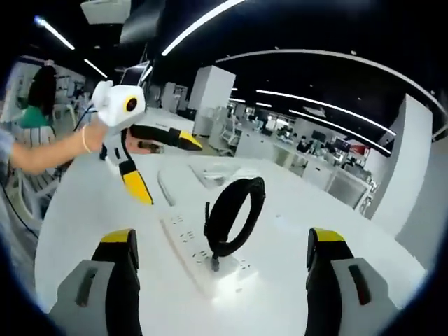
the power strip located at [183, 238] depth (from camera): 0.7 ft.
the spot at [326, 140] observed depth: 13.9 ft.
far object the spot at [133, 206] vs the spot at [172, 272]: The spot at [133, 206].
distance from camera to the spot at [106, 239]: 0.2 ft.
